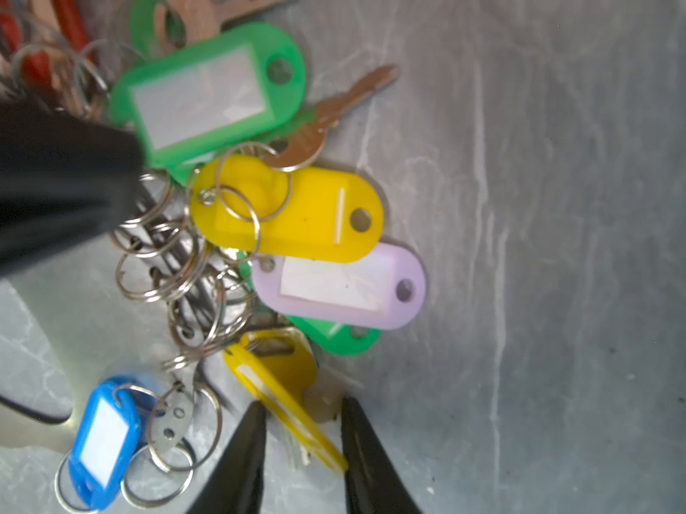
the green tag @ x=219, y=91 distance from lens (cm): 7.1
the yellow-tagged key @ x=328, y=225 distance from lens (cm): 7.5
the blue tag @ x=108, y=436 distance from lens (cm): 9.9
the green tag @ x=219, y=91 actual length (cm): 4.4
